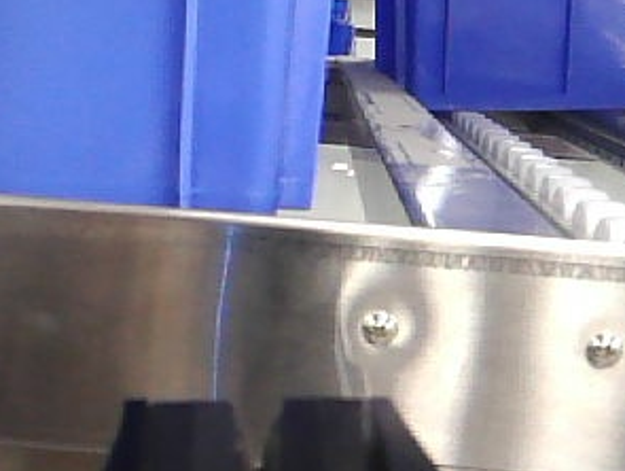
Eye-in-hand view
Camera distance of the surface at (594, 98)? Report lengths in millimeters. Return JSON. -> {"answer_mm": 908}
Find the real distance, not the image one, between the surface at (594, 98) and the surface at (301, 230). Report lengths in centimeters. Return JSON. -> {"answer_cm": 69}
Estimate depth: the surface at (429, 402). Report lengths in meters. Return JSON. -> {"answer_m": 0.28}
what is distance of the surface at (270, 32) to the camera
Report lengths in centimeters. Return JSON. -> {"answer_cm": 28}
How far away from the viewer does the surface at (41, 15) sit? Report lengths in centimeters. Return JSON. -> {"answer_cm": 28}
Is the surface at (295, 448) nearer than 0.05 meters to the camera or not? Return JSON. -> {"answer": false}
